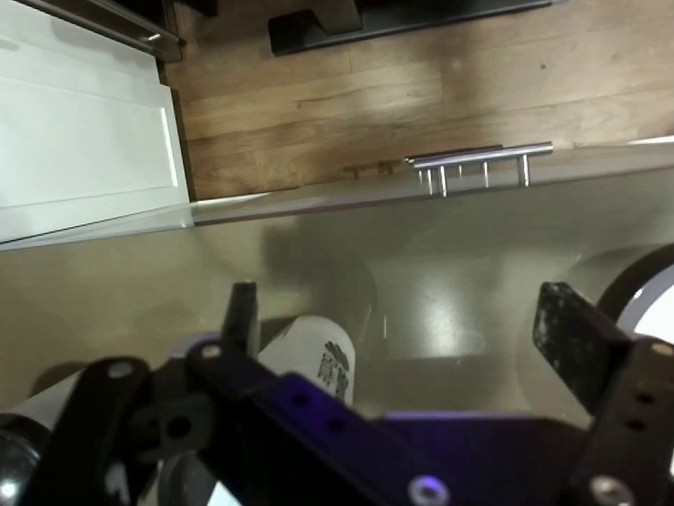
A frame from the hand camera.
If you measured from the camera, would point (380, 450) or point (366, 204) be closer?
Point (380, 450)

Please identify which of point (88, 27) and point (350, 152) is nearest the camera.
Point (88, 27)

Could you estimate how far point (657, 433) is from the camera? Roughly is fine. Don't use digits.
Eighty-six millimetres

